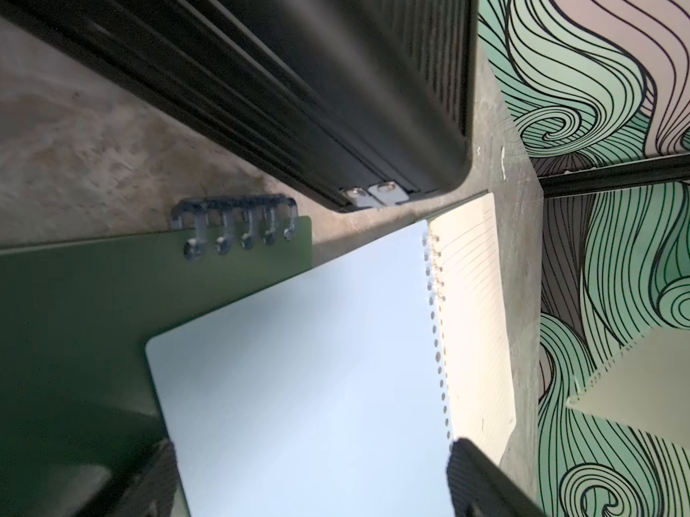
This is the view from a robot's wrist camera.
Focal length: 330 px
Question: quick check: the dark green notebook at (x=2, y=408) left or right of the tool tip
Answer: left

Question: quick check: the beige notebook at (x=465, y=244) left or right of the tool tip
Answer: right

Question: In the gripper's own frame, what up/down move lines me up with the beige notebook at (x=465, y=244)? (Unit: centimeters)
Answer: down by 2.4

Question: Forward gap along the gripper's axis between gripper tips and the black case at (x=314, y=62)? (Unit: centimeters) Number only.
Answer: 1.8

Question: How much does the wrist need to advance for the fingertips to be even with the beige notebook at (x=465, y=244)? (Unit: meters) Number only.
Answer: 0.190

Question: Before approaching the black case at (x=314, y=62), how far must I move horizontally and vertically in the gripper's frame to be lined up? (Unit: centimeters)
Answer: right by 0.1 / up by 9.2

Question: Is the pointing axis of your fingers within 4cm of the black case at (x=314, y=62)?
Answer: no

